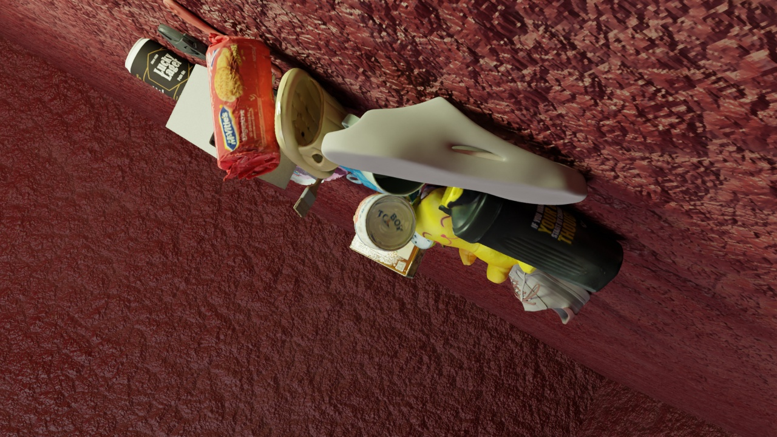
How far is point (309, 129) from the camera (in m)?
0.715
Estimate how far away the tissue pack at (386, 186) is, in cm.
83.2
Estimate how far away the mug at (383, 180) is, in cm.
69.2
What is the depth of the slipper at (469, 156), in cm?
56.2
